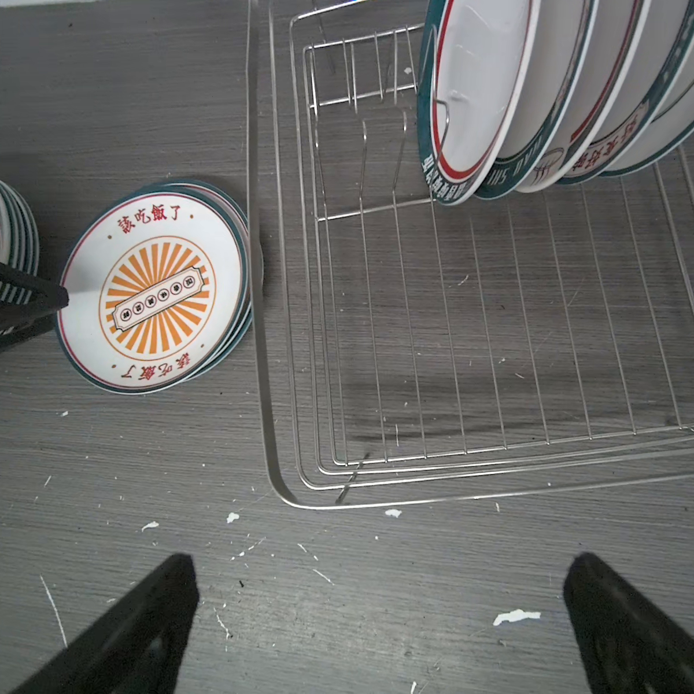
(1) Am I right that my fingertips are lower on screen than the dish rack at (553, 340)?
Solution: yes
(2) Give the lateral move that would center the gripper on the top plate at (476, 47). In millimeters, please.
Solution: right by 67 millimeters
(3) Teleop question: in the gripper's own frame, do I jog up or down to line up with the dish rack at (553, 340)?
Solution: down
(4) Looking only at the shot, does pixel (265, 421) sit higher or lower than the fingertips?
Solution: higher
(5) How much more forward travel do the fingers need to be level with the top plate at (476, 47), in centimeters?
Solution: 26.1 centimeters
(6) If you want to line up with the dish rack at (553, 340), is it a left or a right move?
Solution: right
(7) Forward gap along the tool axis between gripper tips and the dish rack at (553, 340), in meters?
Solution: 0.223 meters
